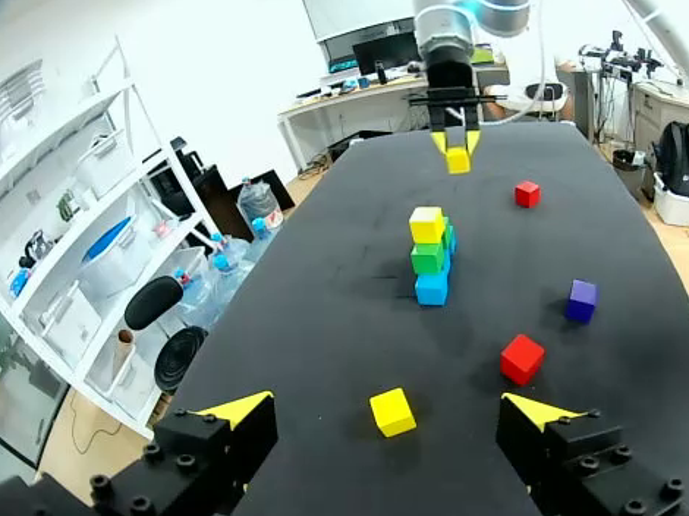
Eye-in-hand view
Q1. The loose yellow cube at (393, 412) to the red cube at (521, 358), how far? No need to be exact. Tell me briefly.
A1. roughly 12 cm

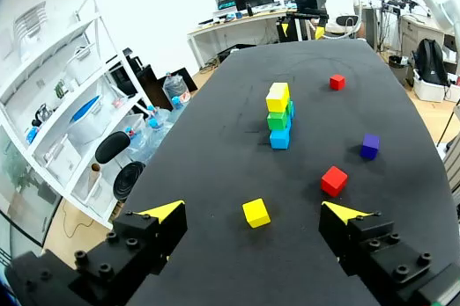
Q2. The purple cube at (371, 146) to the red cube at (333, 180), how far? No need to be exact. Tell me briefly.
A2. roughly 10 cm

